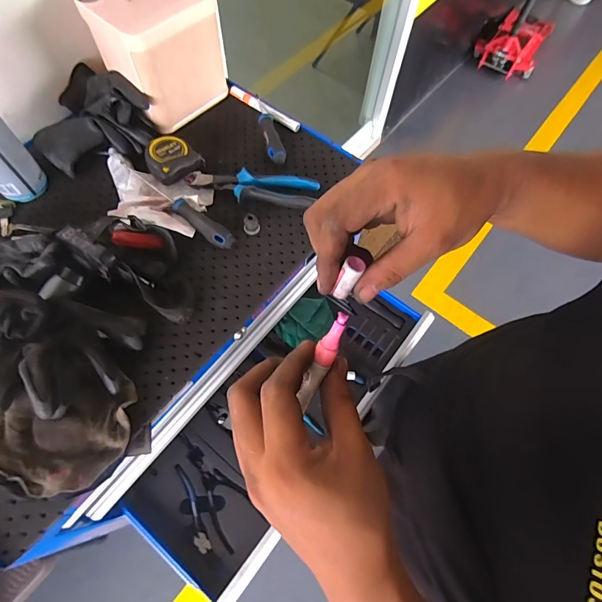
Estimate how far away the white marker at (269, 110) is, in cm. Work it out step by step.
Edge pixels: (229, 87), (299, 129)
Real size across the view ≈ 14.1 cm
Size in the image = sqrt((299 - 229)^2 + (129 - 87)^2) = 82 px
Focal length ≈ 370 px
Distance from the camera = focal length * real size / size in the image = 370 * 14.1 / 82 = 63.6 cm
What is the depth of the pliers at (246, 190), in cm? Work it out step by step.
Edge pixels: (187, 177), (315, 198)
Real size across the view ≈ 19.5 cm
Size in the image = sqrt((315 - 187)^2 + (198 - 177)^2) = 130 px
Distance from the camera = focal length * real size / size in the image = 370 * 19.5 / 130 = 55.5 cm
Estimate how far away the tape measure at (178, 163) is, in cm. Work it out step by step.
Edge pixels: (150, 173), (194, 150)
Real size across the view ≈ 7.5 cm
Size in the image = sqrt((194 - 150)^2 + (173 - 150)^2) = 50 px
Distance from the camera = focal length * real size / size in the image = 370 * 7.5 / 50 = 55.5 cm
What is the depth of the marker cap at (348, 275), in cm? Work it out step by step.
Edge pixels: (358, 257), (337, 299)
Real size across the view ≈ 3.2 cm
Size in the image = sqrt((358 - 337)^2 + (299 - 257)^2) = 47 px
Distance from the camera = focal length * real size / size in the image = 370 * 3.2 / 47 = 25.2 cm
